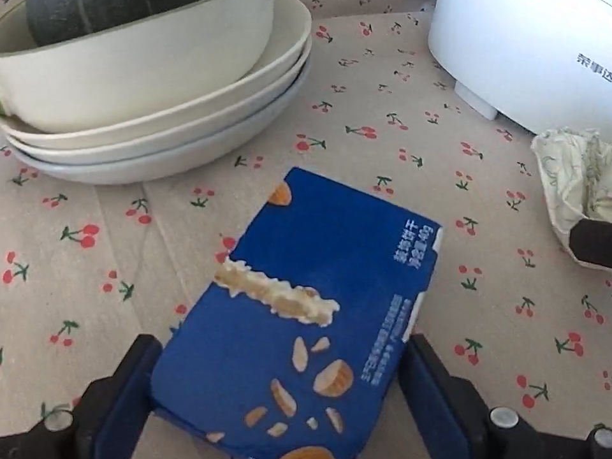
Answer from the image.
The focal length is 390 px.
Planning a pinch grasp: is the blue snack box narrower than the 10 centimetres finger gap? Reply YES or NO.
YES
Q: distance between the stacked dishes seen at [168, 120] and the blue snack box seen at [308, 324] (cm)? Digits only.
8.7
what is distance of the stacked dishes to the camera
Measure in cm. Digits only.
13.3
